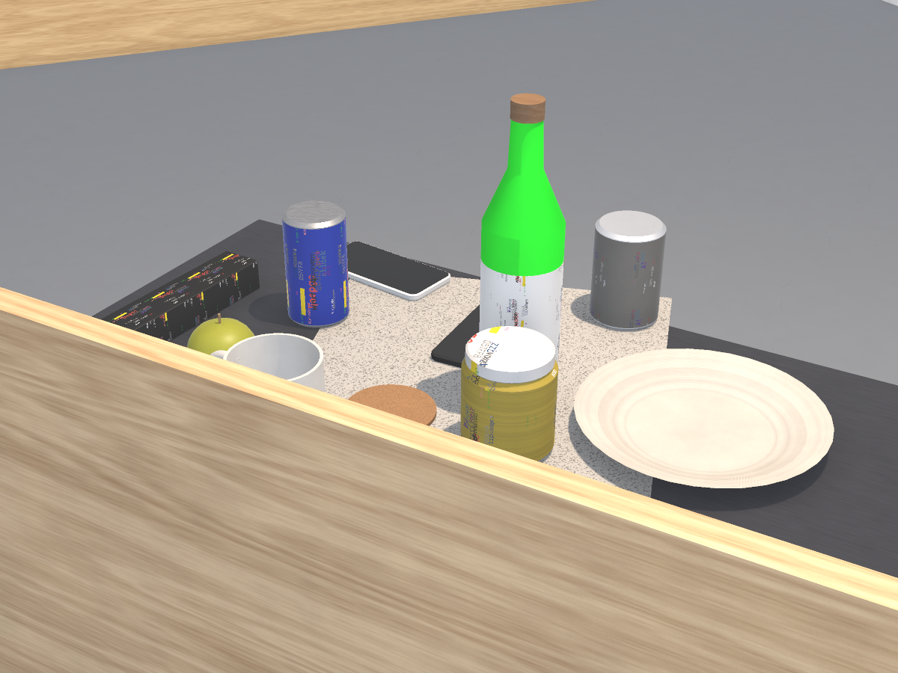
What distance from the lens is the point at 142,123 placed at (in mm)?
3771

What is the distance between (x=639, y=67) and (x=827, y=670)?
12.785ft

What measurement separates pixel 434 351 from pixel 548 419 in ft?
0.694

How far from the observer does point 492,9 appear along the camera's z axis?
15.888ft

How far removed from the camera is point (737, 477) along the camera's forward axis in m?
1.104

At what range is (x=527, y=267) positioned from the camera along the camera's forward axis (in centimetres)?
112.8

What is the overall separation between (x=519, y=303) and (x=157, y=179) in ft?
7.969

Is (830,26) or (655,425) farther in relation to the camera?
(830,26)

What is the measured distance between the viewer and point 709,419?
1.198 meters

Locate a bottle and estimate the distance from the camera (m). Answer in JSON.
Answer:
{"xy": [523, 234], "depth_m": 1.114}

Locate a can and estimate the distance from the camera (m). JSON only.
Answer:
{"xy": [627, 270], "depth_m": 1.315}

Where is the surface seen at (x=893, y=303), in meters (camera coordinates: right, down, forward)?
(0.977, -0.073, 2.799)

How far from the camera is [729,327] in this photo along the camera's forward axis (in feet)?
8.851

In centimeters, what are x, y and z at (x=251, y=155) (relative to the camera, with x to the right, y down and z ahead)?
(-55.0, -50.6, 355.0)

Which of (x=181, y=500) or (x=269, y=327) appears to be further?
(x=269, y=327)

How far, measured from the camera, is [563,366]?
1.289 metres

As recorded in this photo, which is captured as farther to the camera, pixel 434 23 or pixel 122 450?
pixel 434 23

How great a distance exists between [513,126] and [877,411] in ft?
1.486

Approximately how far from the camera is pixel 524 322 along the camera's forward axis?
1.155m
